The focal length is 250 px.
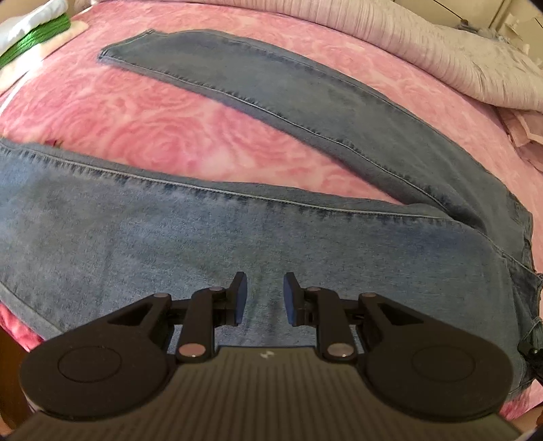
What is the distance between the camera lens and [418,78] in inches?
19.86

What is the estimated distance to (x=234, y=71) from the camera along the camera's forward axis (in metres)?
0.322

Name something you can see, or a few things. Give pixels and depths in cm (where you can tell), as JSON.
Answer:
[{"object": "light grey-pink quilt", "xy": [457, 51]}, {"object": "pink rose-patterned blanket", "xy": [152, 135], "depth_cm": 24.1}]

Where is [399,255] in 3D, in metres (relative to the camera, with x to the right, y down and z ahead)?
(0.119, 0.033, 0.208)

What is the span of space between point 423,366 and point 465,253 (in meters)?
0.253

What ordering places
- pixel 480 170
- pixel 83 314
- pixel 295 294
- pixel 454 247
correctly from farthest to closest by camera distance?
pixel 480 170 → pixel 454 247 → pixel 83 314 → pixel 295 294

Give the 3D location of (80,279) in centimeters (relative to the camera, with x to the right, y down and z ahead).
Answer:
(-15.2, 4.8, 15.5)

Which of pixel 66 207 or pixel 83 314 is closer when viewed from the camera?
pixel 83 314

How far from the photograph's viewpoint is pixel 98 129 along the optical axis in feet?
0.758

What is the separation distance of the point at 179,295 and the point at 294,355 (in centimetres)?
13.3

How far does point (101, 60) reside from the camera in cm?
29.9

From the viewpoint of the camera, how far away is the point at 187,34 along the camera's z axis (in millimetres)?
353

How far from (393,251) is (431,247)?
0.051 metres

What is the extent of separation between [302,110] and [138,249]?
0.835ft

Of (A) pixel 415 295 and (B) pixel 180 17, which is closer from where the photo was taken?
(A) pixel 415 295

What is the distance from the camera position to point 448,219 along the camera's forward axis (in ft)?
0.768

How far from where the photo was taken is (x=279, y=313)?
0.175 metres

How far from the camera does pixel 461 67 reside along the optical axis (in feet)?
1.603
